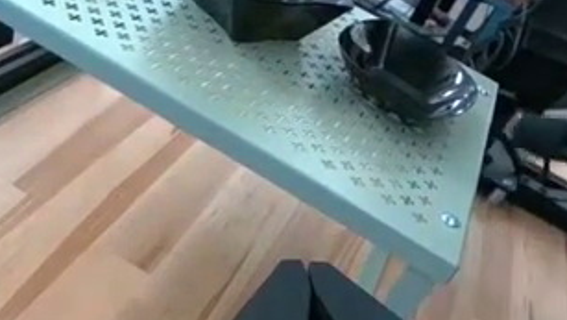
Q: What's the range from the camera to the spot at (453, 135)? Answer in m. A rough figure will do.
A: 0.36 m
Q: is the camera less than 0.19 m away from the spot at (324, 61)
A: No
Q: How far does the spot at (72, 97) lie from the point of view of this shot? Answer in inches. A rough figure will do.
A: 20 in
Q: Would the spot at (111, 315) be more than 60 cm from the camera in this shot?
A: No
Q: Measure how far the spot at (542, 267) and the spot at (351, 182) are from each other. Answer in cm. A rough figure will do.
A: 38 cm
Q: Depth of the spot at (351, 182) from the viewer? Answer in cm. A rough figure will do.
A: 28 cm
